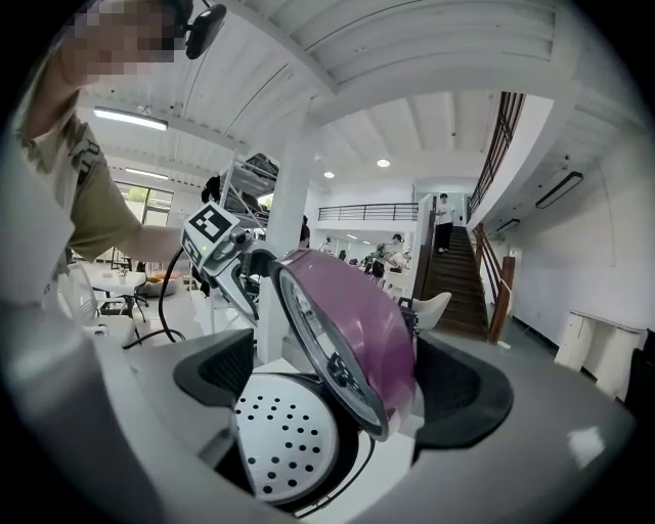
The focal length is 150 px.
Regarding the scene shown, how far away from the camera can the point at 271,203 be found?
1373 mm

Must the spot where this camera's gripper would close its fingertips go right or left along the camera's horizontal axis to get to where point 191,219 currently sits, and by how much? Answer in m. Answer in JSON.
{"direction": "left", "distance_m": 0.196}

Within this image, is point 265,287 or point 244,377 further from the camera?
point 265,287

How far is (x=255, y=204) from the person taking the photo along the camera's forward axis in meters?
1.337

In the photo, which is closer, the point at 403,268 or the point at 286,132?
the point at 286,132

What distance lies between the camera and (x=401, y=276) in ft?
8.794

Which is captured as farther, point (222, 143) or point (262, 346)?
point (222, 143)

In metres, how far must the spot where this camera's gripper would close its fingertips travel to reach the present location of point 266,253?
0.213

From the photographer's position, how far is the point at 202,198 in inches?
56.26

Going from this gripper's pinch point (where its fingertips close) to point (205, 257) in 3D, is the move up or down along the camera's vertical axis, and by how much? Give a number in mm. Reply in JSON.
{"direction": "up", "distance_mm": 53}

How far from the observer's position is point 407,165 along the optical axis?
553.9 cm

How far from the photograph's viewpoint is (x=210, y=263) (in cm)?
20.0

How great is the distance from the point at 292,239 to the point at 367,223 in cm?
587.1

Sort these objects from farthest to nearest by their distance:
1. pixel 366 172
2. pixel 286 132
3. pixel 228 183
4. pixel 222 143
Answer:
pixel 366 172, pixel 222 143, pixel 286 132, pixel 228 183

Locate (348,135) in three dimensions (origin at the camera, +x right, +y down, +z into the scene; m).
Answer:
(0.643, -4.670, 4.991)

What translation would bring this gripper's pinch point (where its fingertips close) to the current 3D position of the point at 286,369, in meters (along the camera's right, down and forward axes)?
(-0.166, 0.375, 0.390)

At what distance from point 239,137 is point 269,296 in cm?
258.8

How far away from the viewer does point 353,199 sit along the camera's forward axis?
7198 millimetres

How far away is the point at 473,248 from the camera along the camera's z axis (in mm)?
3352

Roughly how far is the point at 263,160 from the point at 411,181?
20.964ft

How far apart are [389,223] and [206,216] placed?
22.114 feet

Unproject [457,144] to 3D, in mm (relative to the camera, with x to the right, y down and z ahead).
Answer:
(4645, -4146, 3933)

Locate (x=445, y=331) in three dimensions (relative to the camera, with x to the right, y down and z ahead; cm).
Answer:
(191.9, 124.3, 210.3)

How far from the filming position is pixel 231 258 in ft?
0.744

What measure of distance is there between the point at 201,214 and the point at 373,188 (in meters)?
7.485

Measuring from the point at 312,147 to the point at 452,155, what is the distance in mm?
6433

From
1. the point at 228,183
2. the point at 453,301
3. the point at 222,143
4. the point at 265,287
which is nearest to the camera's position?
the point at 228,183
